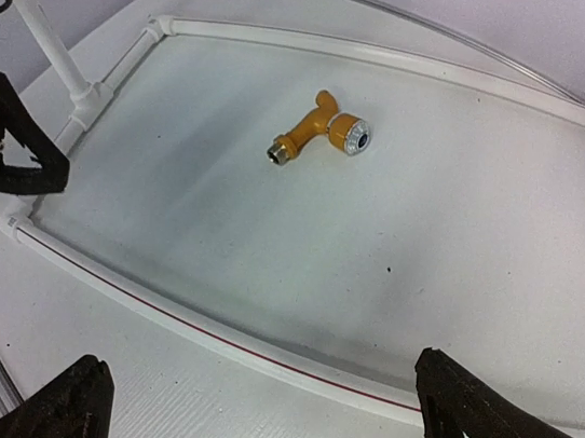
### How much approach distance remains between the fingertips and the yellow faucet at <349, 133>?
293 millimetres

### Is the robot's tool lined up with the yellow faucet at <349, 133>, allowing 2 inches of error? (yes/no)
No

